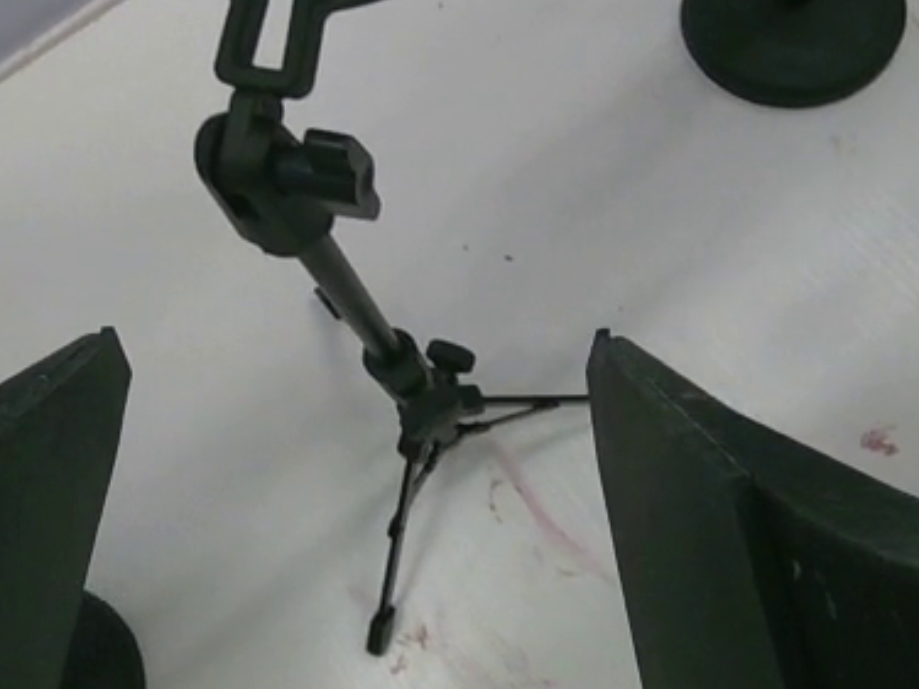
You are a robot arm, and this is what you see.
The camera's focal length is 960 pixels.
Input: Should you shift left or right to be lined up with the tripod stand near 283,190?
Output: Left.
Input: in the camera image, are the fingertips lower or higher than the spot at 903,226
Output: Lower.
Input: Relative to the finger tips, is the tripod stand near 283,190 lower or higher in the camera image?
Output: Higher.
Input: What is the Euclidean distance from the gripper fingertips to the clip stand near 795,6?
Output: ~44.4 centimetres.
